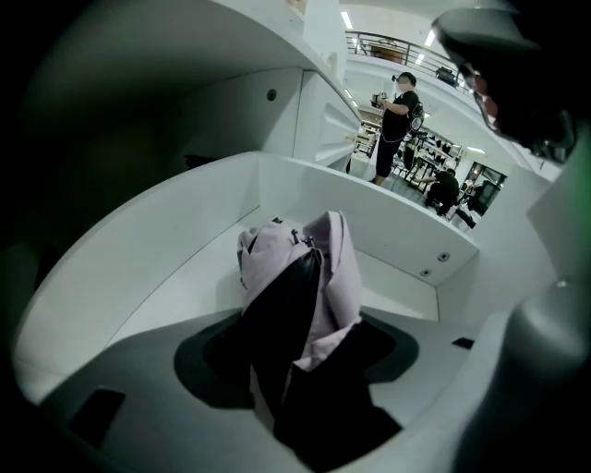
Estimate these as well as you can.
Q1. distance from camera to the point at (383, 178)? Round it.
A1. Approx. 5 ft

